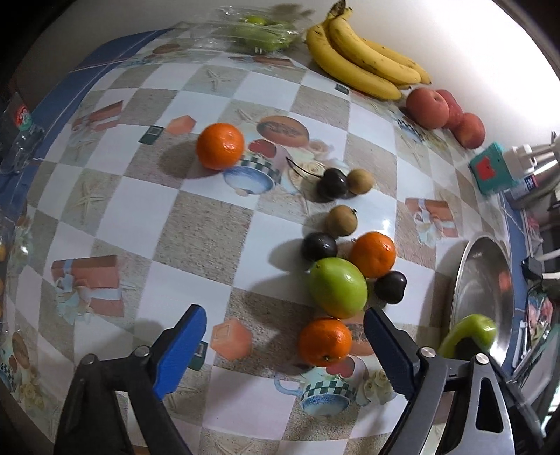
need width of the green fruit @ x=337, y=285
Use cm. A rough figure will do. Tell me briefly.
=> 4 cm wide.
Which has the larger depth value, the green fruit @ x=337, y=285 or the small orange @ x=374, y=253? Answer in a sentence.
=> It would be the small orange.
